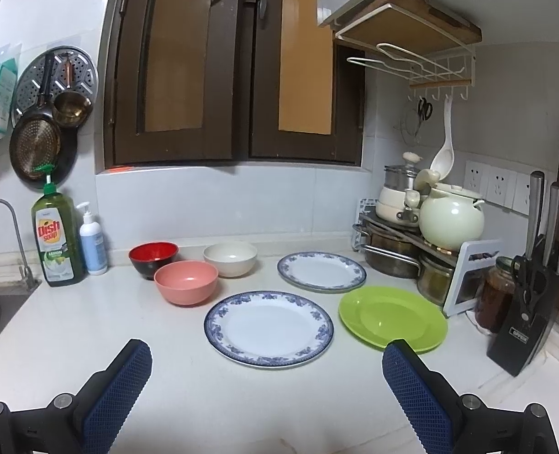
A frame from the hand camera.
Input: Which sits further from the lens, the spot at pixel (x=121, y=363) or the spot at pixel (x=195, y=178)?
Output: The spot at pixel (x=195, y=178), it's more distant.
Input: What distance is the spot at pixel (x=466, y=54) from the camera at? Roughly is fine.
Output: I'd estimate 46 centimeters.
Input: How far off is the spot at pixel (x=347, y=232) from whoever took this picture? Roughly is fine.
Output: Somewhere near 83 centimeters.
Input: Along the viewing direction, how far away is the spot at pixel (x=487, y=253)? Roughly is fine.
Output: About 48 centimeters.
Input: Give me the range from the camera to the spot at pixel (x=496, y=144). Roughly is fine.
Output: Close to 51 centimeters.
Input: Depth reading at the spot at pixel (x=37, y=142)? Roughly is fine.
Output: Roughly 47 centimeters.
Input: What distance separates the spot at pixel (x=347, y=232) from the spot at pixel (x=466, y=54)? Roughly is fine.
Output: About 62 centimeters.
